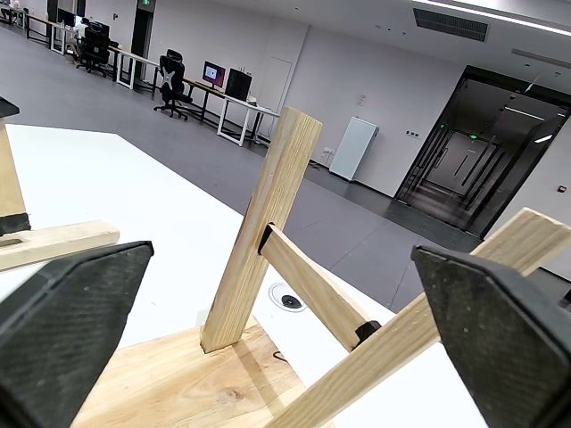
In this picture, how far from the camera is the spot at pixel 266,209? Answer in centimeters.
22 cm.
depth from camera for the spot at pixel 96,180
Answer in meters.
Around 0.49 m.
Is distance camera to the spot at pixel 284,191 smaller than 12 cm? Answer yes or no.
No
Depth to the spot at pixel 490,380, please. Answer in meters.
Estimated at 0.06 m.
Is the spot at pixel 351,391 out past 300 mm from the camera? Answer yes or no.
No
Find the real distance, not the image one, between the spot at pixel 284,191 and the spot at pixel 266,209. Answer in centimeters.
Best guess: 2 cm.
